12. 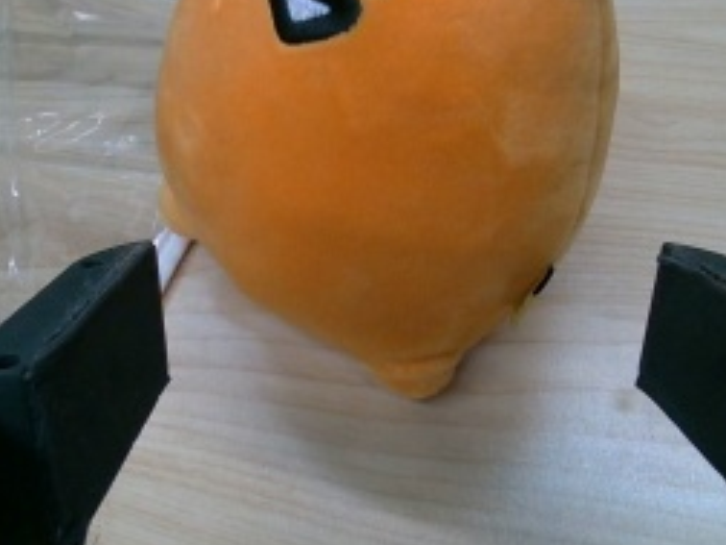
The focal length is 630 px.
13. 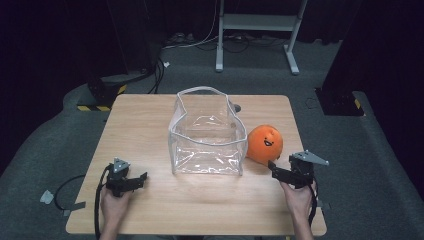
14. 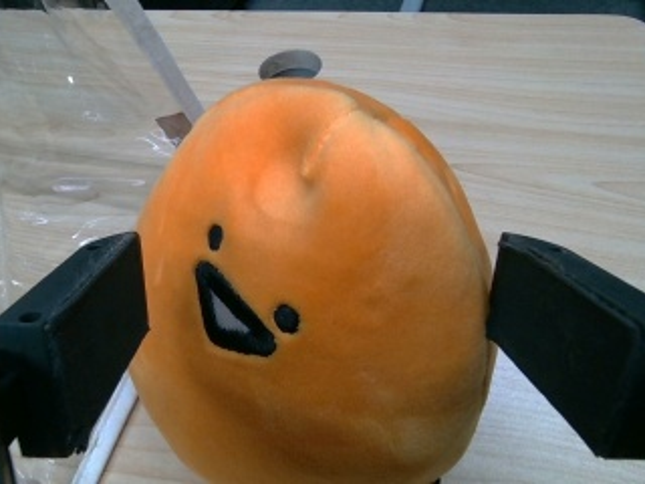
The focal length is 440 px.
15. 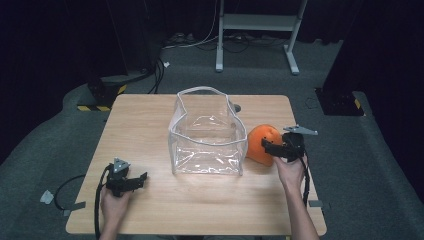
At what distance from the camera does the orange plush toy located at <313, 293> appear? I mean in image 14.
Roughly 86 mm.
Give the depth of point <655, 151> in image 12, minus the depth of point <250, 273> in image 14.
148 mm.
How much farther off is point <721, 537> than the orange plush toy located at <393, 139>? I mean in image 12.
Roughly 37 mm.
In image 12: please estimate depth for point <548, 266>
Roughly 149 mm.
